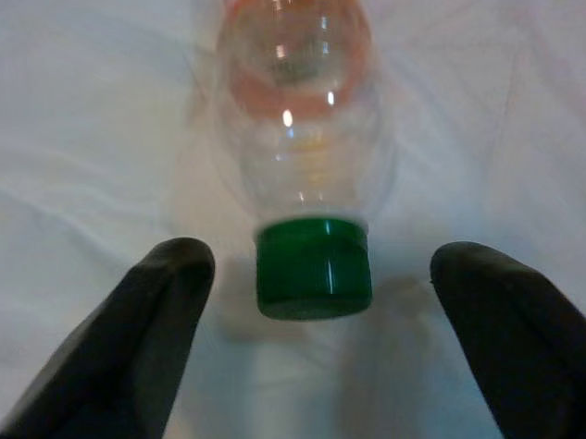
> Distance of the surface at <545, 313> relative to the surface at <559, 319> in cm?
0.2 cm
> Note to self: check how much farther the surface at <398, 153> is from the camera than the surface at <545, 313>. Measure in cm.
7.9 cm
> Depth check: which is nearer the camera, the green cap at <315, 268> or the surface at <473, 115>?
the green cap at <315, 268>
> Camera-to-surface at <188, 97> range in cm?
16.8 cm
